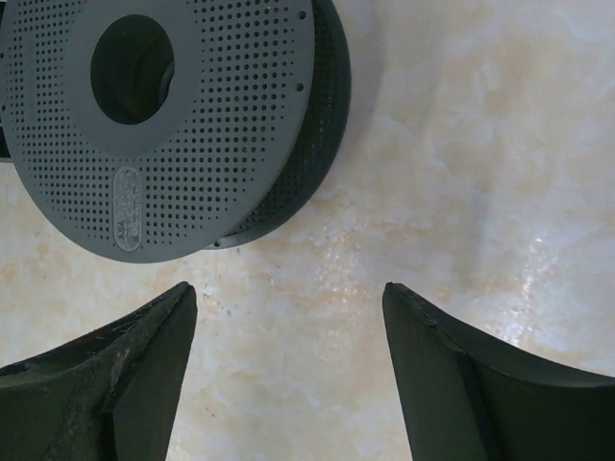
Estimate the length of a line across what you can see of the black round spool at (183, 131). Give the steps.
Physical size ~ 20.1 cm
Opposite edges: (5, 131), (342, 131)
Size in the image = 342 - 5 = 337 px
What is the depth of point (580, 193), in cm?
20.2
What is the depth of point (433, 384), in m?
0.097
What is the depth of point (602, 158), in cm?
19.8
